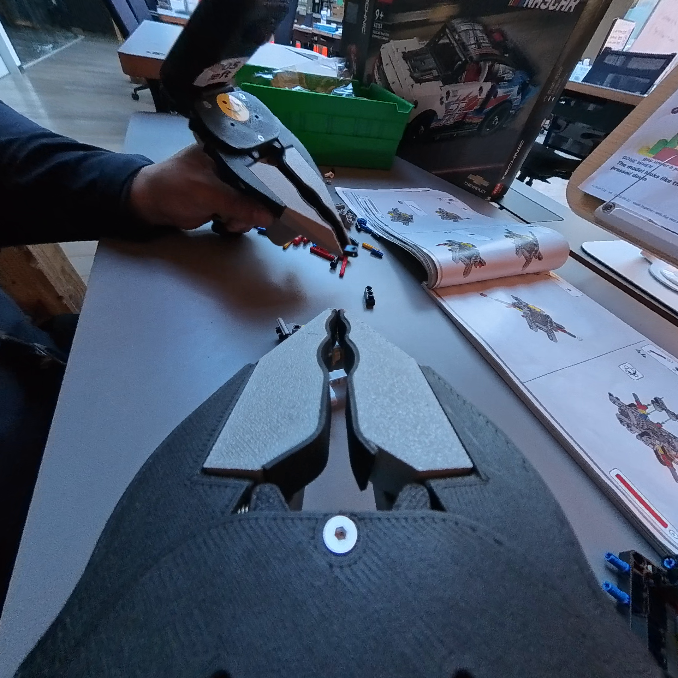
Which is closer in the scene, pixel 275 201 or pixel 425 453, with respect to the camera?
pixel 425 453

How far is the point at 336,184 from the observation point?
47.0cm

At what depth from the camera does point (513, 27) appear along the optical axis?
0.406m

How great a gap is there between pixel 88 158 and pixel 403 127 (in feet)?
1.517

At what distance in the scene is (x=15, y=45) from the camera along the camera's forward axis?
3565 millimetres

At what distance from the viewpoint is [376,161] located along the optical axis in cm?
53.8

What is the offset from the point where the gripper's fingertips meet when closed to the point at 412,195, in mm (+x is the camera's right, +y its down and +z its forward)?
(125, -229, 329)

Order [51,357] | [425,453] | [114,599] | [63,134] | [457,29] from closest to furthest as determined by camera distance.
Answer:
[114,599]
[425,453]
[51,357]
[457,29]
[63,134]

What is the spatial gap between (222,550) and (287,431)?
0.029 metres

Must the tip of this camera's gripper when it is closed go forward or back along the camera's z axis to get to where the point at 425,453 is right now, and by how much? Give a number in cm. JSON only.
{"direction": "back", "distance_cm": 8.5}

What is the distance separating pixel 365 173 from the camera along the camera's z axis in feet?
1.726

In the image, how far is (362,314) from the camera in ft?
0.880

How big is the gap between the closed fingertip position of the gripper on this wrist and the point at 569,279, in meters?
0.370

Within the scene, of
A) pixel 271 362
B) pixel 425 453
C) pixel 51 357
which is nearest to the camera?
pixel 425 453

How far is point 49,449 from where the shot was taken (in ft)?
0.516

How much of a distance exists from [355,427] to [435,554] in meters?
0.032

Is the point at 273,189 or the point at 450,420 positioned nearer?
the point at 450,420

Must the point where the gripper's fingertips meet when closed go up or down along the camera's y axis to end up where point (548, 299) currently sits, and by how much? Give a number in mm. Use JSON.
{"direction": "up", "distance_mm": 30}

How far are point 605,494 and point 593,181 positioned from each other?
384 millimetres

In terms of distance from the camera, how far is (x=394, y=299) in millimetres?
290

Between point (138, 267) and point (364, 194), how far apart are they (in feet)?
1.107

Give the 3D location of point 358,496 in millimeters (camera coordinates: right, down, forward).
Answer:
(11, 90, 162)

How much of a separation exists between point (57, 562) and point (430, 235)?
1.300ft

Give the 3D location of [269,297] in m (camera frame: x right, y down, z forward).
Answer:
(-0.065, -0.039, 0.266)

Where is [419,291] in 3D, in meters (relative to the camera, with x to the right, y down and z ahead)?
(0.086, -0.050, 0.304)

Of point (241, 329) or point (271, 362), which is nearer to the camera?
point (271, 362)

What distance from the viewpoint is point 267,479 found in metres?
0.064
